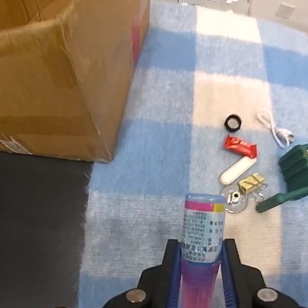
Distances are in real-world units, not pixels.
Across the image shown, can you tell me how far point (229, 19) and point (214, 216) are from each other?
487mm

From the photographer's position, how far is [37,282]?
27.4cm

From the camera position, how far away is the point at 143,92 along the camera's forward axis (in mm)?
376

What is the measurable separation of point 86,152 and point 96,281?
6.13 inches

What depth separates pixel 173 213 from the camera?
0.308m

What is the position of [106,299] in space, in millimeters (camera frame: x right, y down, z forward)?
(-63, 170, 267)

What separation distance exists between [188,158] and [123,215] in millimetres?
113

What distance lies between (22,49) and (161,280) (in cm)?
16.1

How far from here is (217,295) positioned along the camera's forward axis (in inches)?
10.59

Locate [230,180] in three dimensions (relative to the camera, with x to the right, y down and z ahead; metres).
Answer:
(0.099, 0.034, 0.319)

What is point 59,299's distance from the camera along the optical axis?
0.874 feet

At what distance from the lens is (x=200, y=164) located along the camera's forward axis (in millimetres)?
335

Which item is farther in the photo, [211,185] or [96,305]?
[211,185]

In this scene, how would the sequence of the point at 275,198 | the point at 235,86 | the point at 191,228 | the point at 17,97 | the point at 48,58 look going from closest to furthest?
the point at 191,228, the point at 48,58, the point at 17,97, the point at 275,198, the point at 235,86

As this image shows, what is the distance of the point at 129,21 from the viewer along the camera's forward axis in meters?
0.277

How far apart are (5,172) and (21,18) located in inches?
12.54

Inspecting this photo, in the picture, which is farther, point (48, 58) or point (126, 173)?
point (126, 173)

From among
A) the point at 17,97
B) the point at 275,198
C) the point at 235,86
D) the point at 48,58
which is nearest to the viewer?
the point at 48,58

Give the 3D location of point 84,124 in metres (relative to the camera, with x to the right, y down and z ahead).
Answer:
(-0.068, -0.029, 0.240)

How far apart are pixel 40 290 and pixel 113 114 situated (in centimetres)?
24.0

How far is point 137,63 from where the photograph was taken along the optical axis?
39.7 centimetres

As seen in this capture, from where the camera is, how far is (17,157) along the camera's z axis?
1.117 feet

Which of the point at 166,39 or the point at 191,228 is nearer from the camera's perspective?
the point at 191,228
